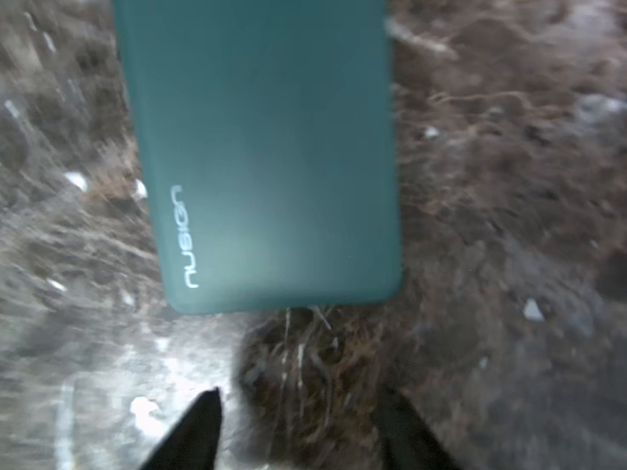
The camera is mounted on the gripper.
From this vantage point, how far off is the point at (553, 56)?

The camera sees the point at (553, 56) at a depth of 10.1cm.

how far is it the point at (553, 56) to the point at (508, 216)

Measured in 3D, the distance from the point at (553, 56) to the point at (508, 216) is 5.1cm.

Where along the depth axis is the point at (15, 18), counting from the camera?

The range from the camera to the point at (15, 18) is 11.0cm.

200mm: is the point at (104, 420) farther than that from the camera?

nope

